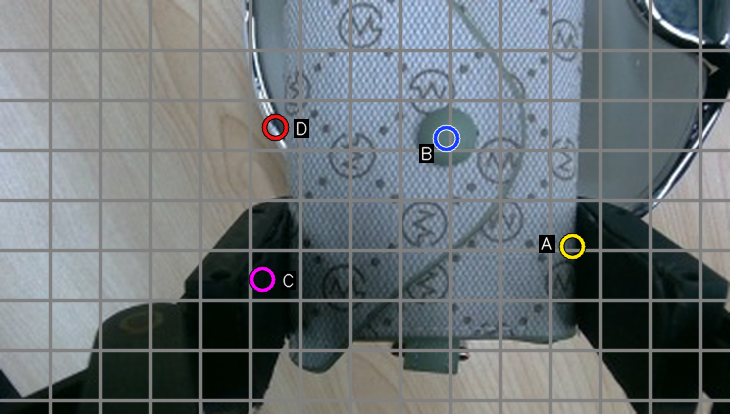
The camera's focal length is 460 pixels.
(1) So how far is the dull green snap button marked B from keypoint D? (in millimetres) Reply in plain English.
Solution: I'd say 61mm.
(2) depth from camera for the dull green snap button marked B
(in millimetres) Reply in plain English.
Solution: It's roughly 82mm from the lens.
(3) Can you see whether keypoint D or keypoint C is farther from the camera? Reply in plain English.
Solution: I think keypoint D.
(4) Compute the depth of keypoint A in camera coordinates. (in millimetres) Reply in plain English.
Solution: That's 88mm.
